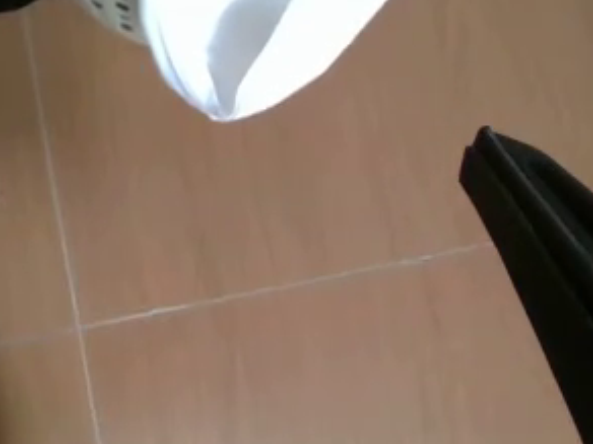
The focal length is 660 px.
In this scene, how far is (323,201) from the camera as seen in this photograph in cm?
81.1

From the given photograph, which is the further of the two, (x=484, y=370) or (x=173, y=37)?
(x=484, y=370)

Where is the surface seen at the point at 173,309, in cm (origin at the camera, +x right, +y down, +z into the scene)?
(-14.3, 10.0, 75.4)

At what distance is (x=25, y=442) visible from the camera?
70.1 centimetres

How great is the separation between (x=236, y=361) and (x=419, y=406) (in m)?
0.222

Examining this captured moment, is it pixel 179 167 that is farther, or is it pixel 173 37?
pixel 179 167

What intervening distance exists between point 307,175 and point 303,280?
127 mm

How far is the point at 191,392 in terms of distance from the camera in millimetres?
751

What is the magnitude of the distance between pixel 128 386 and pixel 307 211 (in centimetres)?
29.2

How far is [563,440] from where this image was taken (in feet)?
2.816

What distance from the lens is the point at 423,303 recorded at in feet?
2.728

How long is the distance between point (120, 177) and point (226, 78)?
0.986 ft

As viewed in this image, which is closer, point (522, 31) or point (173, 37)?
point (173, 37)

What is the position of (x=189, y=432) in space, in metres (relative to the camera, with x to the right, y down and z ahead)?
(-0.122, 0.238, 0.747)

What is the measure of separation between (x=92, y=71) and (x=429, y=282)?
1.573ft

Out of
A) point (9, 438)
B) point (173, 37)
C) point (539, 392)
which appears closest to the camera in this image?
point (173, 37)

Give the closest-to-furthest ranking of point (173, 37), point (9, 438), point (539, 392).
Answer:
point (173, 37) → point (9, 438) → point (539, 392)

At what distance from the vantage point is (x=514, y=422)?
0.844 metres

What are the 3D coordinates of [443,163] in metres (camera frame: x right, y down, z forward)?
(0.178, -0.075, 0.857)

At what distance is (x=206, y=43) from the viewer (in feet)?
1.605

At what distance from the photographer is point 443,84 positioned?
868mm

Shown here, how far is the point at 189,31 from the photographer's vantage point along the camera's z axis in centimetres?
48.0

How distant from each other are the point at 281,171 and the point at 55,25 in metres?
0.326
